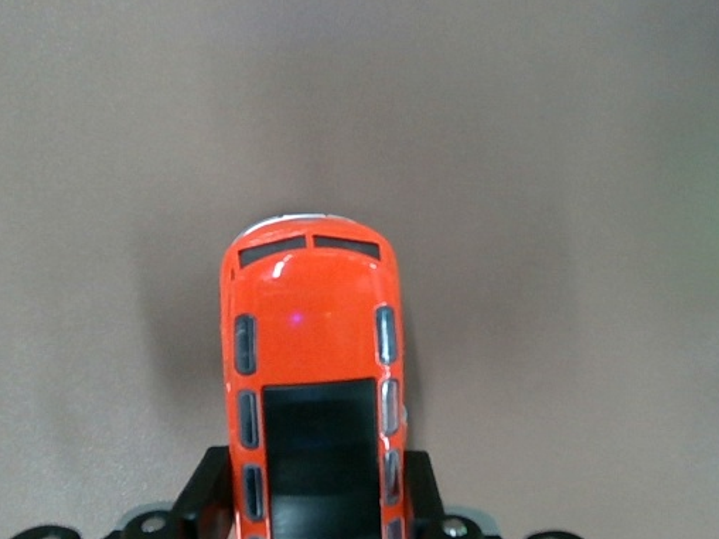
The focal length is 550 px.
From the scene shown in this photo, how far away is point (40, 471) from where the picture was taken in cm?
16.8

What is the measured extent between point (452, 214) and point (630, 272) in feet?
0.239

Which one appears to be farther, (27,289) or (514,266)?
(514,266)

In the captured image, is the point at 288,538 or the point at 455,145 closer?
the point at 288,538

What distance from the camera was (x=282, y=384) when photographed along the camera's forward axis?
14.4 cm

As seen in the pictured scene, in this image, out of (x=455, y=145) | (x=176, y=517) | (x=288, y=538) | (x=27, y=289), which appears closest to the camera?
(x=176, y=517)

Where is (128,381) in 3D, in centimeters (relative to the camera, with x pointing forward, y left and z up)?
(17.3, 7.4, -3.6)

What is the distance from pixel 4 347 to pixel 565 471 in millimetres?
195

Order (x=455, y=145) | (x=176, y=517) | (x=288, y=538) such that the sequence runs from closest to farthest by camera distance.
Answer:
(x=176, y=517), (x=288, y=538), (x=455, y=145)

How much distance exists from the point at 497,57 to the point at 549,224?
0.062 meters

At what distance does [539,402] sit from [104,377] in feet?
0.490

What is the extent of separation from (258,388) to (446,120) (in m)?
0.112

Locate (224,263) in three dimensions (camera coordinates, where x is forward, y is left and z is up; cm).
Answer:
(15.2, 3.8, 0.2)

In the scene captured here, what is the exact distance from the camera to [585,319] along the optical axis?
0.658 feet

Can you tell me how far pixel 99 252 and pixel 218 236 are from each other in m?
0.037

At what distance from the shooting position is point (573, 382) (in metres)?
0.200

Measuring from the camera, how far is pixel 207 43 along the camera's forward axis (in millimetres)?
178

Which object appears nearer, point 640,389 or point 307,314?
point 307,314

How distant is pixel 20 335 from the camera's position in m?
0.168

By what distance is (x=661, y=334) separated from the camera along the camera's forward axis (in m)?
0.206

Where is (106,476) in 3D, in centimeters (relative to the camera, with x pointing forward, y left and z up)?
(17.2, 8.1, -6.6)

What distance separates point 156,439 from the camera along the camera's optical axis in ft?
0.573

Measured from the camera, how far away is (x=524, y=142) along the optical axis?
197 millimetres
